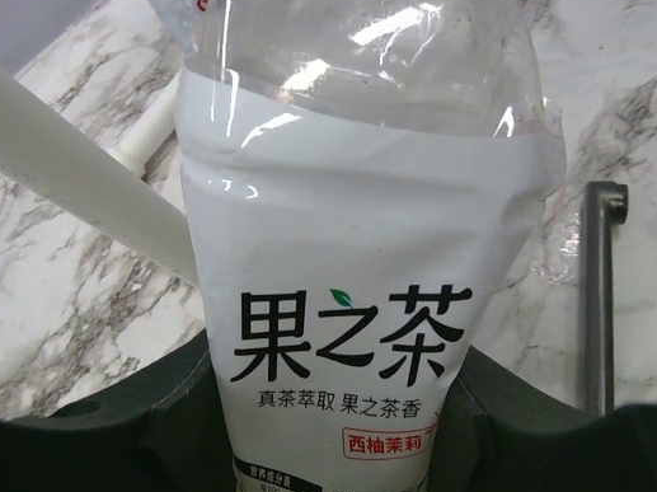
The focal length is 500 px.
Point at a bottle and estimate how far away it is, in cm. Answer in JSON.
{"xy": [372, 159], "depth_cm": 7.2}
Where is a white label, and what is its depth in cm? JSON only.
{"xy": [356, 244], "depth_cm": 7.7}
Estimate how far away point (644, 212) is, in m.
0.298
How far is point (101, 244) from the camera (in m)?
0.401
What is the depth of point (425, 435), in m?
0.095
